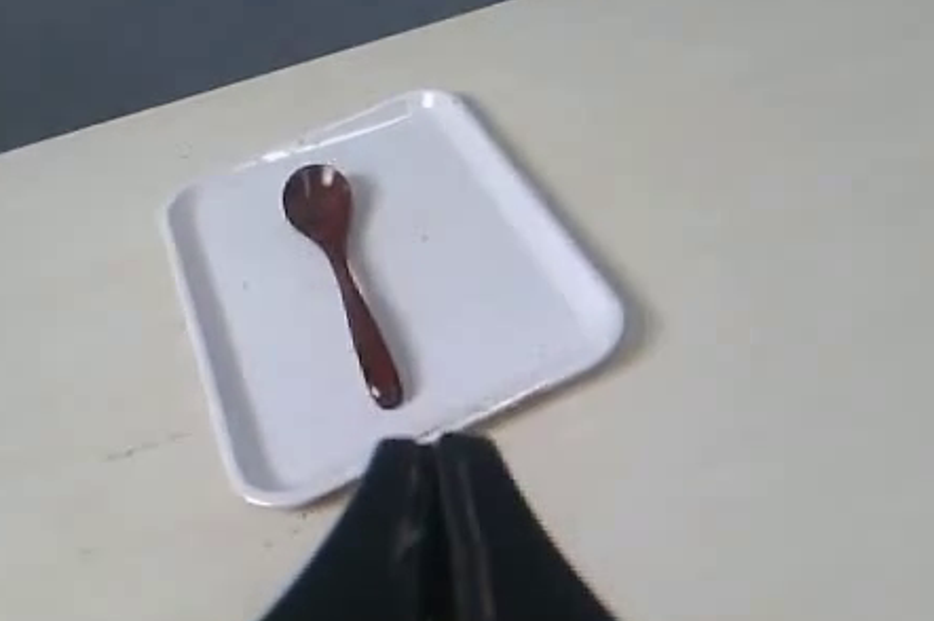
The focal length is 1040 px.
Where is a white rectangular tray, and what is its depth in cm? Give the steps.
Position in the image: (495, 309)
Edges: (199, 367), (543, 205)
Apparent span = √((543 - 199)² + (367 - 205)²) = 380 px
Real span ≈ 19.4 cm
Depth = focal length × real span / apparent span = 1040 × 19.4 / 380 = 53.1 cm
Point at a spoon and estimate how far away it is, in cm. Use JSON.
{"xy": [315, 197], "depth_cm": 59.2}
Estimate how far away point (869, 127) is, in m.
0.547
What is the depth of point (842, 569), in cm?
38.1
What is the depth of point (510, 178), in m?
0.570
